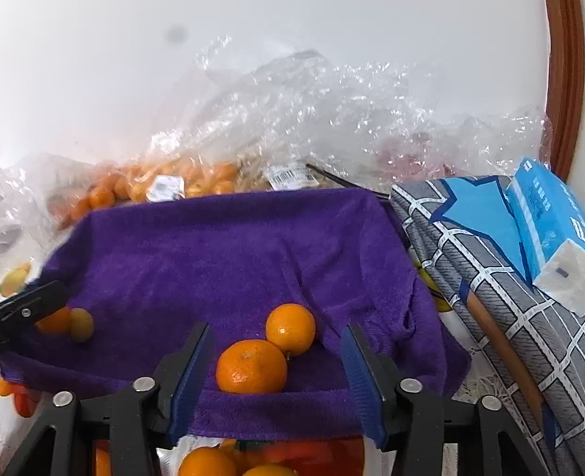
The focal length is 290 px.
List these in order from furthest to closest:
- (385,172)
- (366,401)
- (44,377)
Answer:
(385,172) → (44,377) → (366,401)

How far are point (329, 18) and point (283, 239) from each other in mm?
311

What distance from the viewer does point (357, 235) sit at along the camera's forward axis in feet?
0.825

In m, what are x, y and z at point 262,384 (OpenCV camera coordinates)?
(-0.015, 0.076, 0.134)

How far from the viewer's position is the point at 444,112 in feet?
1.187

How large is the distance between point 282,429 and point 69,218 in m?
0.378

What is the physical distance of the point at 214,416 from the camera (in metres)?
0.124

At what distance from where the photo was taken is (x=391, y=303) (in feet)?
0.583

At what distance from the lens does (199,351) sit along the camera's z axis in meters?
0.089

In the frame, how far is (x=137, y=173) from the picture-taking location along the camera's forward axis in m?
0.373

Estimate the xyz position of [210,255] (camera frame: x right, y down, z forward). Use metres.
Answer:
(-0.077, 0.016, 0.260)

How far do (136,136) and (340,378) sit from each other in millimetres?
446

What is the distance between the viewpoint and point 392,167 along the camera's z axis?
324mm

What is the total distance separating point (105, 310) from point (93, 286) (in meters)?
0.044

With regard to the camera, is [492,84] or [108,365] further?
[492,84]

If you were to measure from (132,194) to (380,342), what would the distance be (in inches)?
14.44

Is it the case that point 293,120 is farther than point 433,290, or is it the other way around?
point 293,120

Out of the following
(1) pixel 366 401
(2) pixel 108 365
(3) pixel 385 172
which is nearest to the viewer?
(1) pixel 366 401

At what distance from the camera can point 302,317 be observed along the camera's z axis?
6.65 inches

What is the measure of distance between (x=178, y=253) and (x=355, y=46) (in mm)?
351

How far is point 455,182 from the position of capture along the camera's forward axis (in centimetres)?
26.0

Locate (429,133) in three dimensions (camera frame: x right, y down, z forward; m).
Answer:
(0.184, -0.142, 0.337)
